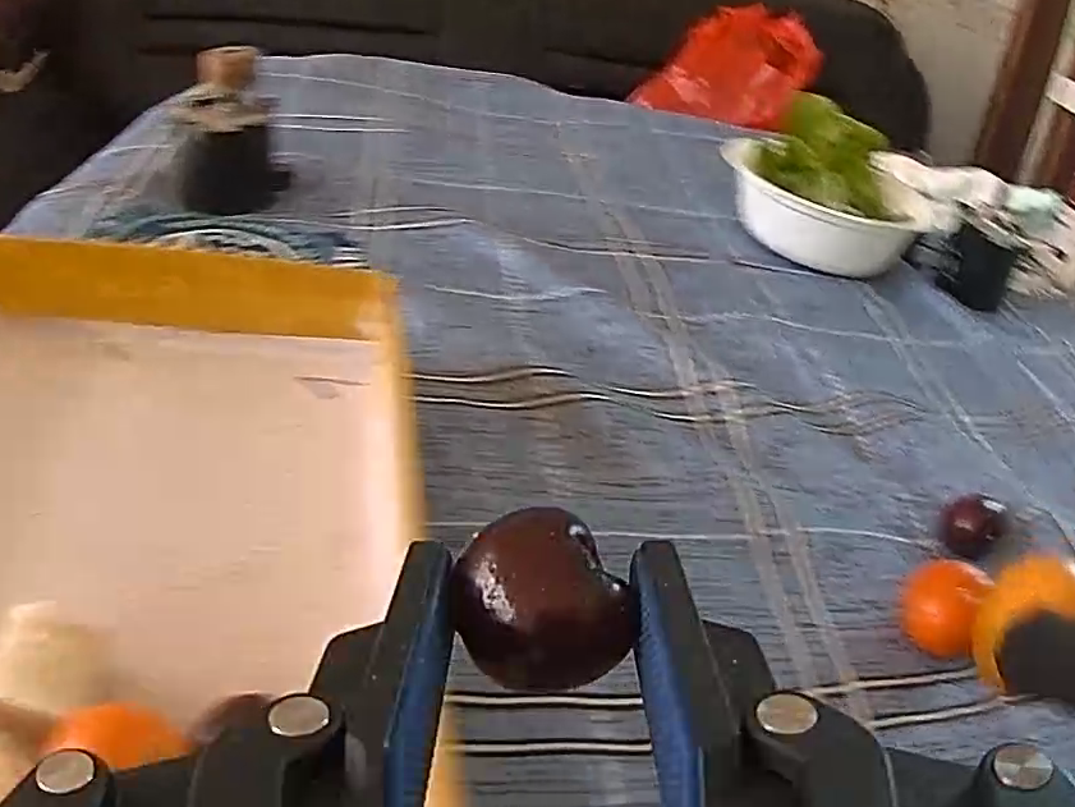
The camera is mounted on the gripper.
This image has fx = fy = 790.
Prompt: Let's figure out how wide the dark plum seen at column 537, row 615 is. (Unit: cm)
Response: Maybe 2.4 centimeters.

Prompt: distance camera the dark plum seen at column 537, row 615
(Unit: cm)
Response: 10.9 centimeters from the camera.

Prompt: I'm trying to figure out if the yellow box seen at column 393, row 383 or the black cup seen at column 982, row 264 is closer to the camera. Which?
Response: I'd say the yellow box.

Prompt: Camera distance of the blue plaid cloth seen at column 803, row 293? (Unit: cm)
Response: About 46.8 centimeters.

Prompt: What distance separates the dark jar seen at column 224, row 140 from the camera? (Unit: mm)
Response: The dark jar seen at column 224, row 140 sits about 421 millimeters away.

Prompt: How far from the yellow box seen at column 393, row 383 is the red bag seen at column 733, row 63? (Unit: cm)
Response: My estimate is 106.6 centimeters.

